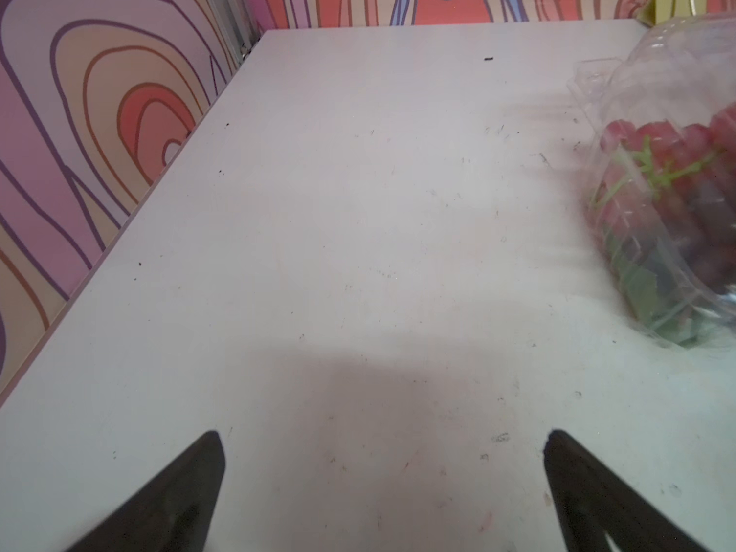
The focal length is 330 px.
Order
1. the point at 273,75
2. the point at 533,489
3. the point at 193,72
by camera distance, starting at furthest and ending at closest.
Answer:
the point at 193,72 > the point at 273,75 > the point at 533,489

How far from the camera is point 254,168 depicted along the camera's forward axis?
28.1cm

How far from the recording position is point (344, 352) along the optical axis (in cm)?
18.7

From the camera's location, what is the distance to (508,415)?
0.16m

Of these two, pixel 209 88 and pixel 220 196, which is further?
pixel 209 88

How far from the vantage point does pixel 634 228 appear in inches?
6.15

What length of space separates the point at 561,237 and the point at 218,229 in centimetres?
23.9

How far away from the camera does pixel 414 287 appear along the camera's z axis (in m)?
0.20

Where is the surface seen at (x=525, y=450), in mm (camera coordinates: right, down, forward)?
(73, 75, 151)

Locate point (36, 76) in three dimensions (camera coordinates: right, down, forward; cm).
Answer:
(-24.6, -13.9, 25.2)

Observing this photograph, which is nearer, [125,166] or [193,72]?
[125,166]

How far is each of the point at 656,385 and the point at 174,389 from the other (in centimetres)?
25.1

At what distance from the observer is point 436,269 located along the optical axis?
20.4 cm

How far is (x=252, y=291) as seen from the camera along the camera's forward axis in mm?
217

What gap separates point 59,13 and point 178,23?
0.12 metres

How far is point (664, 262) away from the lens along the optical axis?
140 mm

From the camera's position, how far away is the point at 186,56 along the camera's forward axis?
37.5 cm

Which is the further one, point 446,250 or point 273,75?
point 273,75

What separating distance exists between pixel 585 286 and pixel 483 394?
86 mm

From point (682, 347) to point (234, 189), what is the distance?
0.994ft

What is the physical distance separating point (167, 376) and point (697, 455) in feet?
0.88

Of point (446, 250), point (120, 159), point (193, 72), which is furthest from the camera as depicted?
point (193, 72)

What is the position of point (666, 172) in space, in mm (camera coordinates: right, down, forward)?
(157, -51, 162)
